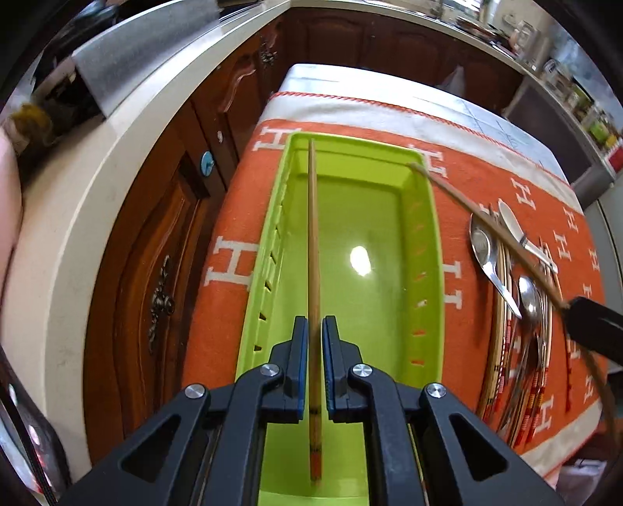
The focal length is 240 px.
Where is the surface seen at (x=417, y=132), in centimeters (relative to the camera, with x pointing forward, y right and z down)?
(25.7, 14.0, -17.2)

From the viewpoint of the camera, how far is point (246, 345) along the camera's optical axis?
0.401 feet

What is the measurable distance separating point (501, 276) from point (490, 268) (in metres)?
0.02

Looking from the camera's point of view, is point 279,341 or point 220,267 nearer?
point 279,341

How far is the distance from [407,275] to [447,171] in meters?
0.15

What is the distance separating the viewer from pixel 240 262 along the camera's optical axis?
187mm

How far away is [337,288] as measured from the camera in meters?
0.18

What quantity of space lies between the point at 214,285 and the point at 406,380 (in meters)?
0.16

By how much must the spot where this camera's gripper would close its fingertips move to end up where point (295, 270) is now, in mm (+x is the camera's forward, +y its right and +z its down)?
(53, -11, -30)

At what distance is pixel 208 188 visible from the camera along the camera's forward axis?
13.09 inches

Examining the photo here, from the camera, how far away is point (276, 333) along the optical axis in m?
0.17

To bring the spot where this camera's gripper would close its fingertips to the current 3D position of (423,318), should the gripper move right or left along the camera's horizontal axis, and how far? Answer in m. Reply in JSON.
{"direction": "right", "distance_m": 0.078}

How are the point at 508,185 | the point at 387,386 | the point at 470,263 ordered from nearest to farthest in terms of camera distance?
the point at 387,386 → the point at 470,263 → the point at 508,185

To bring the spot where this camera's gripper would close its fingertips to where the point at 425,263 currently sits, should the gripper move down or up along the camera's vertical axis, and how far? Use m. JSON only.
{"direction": "up", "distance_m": 0.035}

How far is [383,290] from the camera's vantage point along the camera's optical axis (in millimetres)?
182

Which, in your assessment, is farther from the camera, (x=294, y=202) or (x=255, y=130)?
(x=255, y=130)

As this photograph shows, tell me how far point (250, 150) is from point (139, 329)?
221mm

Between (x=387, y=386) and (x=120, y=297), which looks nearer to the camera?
(x=387, y=386)

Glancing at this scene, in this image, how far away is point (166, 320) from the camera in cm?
24.0

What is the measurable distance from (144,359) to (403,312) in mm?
256

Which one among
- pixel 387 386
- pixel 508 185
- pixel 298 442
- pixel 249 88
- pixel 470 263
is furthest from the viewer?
pixel 249 88

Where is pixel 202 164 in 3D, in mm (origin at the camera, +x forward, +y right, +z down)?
(293, -152, -141)

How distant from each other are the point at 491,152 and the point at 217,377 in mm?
446

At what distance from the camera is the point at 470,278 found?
0.19m

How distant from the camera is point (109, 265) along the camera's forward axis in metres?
0.14

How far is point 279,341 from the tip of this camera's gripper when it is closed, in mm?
44

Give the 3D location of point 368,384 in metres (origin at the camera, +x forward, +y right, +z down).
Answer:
(0.072, 0.020, 0.040)
